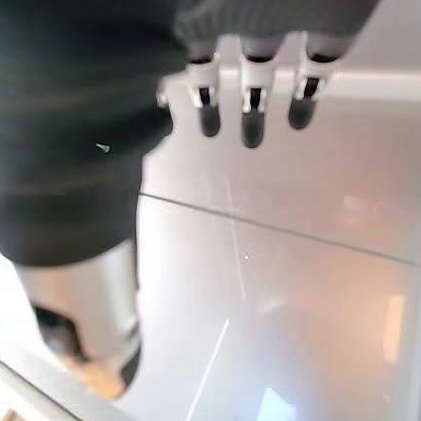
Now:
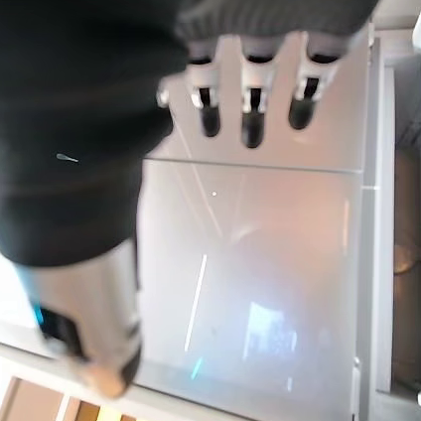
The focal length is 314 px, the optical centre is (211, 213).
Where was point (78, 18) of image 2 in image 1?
on the gripper
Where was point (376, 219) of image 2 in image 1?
out of view
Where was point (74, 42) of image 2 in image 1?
on the gripper
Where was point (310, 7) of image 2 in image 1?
on the gripper
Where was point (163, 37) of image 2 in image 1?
on the gripper
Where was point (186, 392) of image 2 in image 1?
out of view
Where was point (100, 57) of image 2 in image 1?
on the gripper
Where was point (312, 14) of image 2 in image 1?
on the gripper
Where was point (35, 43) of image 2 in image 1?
on the gripper
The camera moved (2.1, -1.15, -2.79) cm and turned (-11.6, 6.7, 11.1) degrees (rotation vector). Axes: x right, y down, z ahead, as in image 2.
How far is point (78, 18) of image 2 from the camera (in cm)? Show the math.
In image 1: it moves with the camera, so can't triangulate
Estimated depth ≈ 5.0 cm
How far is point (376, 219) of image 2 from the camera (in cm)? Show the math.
In image 1: out of view, so can't triangulate
Estimated depth ≈ 58.6 cm
